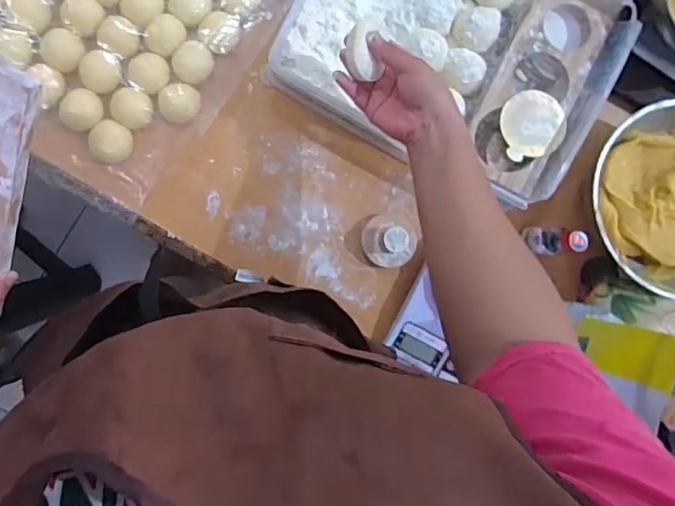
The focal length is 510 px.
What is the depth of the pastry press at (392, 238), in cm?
60.0
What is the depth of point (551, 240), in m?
0.56
